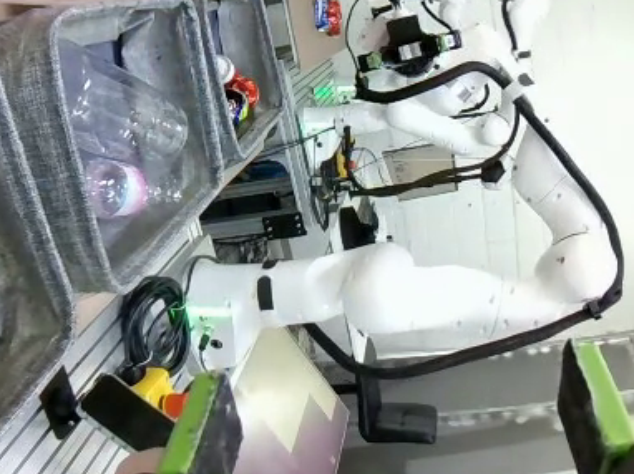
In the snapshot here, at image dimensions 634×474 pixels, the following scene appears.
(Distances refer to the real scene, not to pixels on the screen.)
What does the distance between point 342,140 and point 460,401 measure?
6.817 ft

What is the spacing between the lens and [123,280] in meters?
0.467

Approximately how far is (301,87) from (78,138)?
1.648m

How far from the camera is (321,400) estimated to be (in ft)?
4.387

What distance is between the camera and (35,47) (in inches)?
14.23

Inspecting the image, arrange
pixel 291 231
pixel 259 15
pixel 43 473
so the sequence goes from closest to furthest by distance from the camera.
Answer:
1. pixel 43 473
2. pixel 259 15
3. pixel 291 231

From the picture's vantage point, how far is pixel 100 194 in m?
0.557

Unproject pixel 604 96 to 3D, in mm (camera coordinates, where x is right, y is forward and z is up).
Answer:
(1681, 3159, 796)

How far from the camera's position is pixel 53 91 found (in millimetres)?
369

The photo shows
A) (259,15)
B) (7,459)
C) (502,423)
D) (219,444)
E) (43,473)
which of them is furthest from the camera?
(502,423)

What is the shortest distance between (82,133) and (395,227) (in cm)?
326.1

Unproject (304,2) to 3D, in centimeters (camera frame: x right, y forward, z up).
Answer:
(-4.0, 209.8, 86.2)

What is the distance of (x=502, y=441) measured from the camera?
10.767 ft

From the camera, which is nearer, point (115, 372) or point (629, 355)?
point (115, 372)

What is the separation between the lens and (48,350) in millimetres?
373

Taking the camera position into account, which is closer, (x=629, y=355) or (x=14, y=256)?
(x=14, y=256)

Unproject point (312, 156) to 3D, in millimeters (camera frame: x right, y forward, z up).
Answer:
(-14, 2159, 290)

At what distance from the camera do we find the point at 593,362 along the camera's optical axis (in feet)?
0.408

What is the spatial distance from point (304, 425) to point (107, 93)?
864 millimetres

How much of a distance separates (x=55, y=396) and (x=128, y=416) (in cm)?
9.8

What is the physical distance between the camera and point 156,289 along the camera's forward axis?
0.906 metres

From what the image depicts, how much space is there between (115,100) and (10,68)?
9.53 inches
